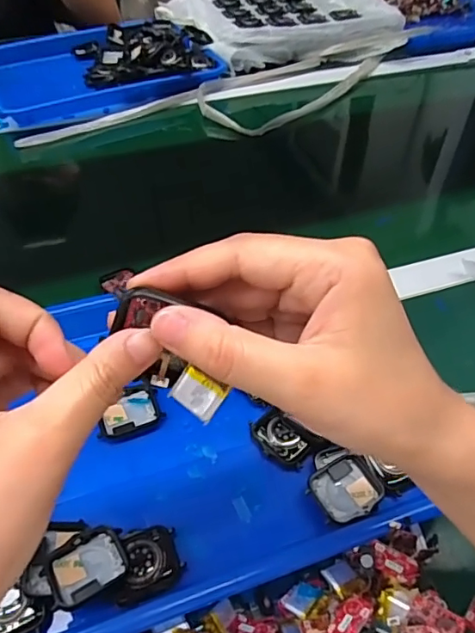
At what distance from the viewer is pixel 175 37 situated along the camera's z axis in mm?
790

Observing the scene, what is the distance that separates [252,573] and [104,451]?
0.126 metres

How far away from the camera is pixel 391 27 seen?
82.1 centimetres

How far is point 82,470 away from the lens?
13.57 inches

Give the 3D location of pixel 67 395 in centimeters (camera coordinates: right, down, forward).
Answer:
(-5.4, 2.5, 16.8)

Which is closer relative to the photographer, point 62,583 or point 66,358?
point 66,358

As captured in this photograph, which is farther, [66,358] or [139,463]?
[139,463]

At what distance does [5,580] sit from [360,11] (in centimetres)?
91.9

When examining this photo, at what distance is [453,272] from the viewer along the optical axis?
0.491 meters

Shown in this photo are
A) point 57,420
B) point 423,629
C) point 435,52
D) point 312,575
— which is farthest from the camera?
point 435,52

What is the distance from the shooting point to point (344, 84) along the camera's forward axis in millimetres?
750

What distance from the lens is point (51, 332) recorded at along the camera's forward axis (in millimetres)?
179

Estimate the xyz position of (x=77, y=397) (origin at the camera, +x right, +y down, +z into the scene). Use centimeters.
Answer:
(-5.1, 2.6, 16.8)

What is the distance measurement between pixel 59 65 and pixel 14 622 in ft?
2.548

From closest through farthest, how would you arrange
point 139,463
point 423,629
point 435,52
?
point 423,629 → point 139,463 → point 435,52

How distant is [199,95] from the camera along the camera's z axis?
730 mm

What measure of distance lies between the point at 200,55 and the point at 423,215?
1.830 ft

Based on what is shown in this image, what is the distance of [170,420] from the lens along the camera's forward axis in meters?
0.372

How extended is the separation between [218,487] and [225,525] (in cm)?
2.5

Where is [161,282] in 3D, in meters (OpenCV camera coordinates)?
(-0.027, -0.012, 0.188)

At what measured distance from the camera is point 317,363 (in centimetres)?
17.7

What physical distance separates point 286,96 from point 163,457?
2.160 feet

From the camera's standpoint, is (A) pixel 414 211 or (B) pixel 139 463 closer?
(B) pixel 139 463
